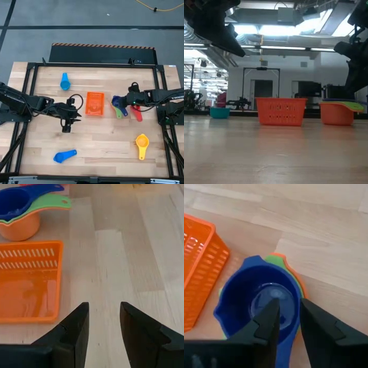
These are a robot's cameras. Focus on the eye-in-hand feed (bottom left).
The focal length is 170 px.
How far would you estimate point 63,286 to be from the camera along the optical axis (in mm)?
271

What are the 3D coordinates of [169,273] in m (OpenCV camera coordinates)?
(0.122, -0.004, 0.274)

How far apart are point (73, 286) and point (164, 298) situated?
0.14 m

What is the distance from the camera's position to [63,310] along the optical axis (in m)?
0.25

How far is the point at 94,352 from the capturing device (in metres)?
0.22

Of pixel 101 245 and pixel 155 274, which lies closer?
pixel 155 274

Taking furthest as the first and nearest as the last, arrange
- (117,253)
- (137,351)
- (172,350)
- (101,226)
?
(101,226) → (117,253) → (137,351) → (172,350)

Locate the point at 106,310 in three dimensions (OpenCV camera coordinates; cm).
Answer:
(2.0, 5.0, 24.9)

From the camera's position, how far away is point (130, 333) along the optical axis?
0.277 ft

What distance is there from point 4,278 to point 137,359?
0.26m

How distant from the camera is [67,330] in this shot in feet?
0.22

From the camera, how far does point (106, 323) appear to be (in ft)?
0.79

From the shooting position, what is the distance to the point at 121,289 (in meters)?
0.26

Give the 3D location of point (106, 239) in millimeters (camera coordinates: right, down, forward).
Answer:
(25, -65, 313)

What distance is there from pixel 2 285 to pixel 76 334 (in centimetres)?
25.0

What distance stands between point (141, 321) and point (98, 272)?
0.674ft

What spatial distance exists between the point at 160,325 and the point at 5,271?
10.76 inches

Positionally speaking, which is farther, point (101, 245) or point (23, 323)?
point (101, 245)

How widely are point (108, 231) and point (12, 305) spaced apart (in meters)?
0.21

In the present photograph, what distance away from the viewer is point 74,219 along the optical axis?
0.34 m

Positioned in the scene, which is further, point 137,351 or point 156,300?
point 156,300

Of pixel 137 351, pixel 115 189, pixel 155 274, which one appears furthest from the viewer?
pixel 115 189

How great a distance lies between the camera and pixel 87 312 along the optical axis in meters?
0.09
